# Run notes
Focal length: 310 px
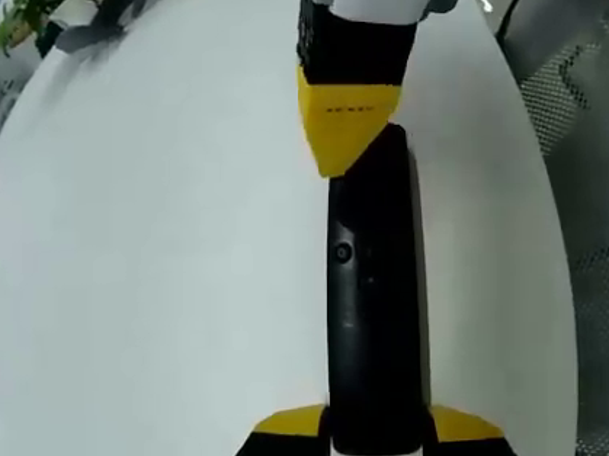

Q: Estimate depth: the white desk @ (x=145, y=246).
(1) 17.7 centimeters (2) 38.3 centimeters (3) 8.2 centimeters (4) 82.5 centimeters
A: (1) 17.7 centimeters
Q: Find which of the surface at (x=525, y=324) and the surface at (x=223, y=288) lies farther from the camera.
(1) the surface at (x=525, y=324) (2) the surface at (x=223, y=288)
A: (2) the surface at (x=223, y=288)
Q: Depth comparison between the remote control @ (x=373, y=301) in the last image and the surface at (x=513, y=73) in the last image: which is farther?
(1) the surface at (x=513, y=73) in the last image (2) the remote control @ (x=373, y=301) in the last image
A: (1) the surface at (x=513, y=73) in the last image
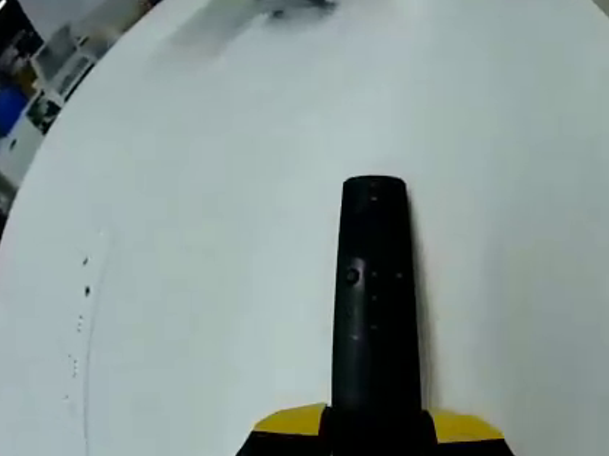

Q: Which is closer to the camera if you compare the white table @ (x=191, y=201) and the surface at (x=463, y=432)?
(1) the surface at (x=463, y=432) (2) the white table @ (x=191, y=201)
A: (1) the surface at (x=463, y=432)
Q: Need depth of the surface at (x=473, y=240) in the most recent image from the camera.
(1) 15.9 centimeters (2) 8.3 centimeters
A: (1) 15.9 centimeters
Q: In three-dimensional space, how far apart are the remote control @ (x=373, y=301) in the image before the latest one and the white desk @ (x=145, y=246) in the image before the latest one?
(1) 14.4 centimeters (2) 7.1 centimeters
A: (1) 14.4 centimeters
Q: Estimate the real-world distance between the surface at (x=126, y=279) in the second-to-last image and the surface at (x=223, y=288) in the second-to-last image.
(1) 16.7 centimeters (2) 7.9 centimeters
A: (2) 7.9 centimeters
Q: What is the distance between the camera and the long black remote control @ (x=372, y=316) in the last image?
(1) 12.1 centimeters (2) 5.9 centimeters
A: (1) 12.1 centimeters
